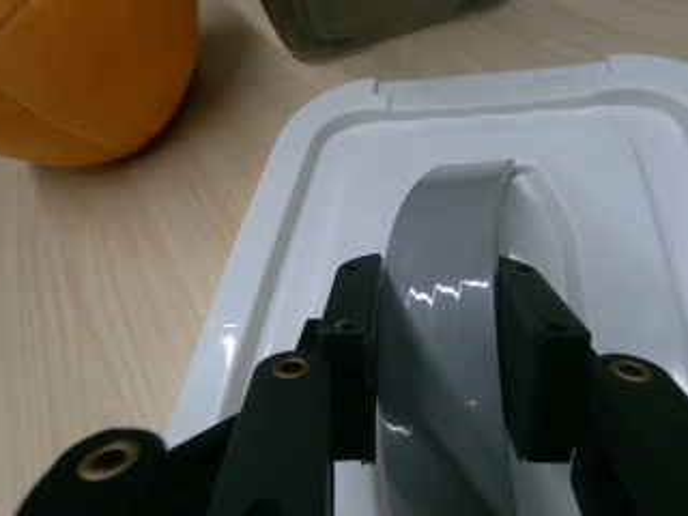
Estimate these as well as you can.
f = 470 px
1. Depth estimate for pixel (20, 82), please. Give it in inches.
6.6
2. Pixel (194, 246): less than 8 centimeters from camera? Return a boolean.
False
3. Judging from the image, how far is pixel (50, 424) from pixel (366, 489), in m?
0.112
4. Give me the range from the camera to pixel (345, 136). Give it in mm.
193
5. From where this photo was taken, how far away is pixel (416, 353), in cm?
7.5
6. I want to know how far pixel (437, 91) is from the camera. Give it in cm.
19.0
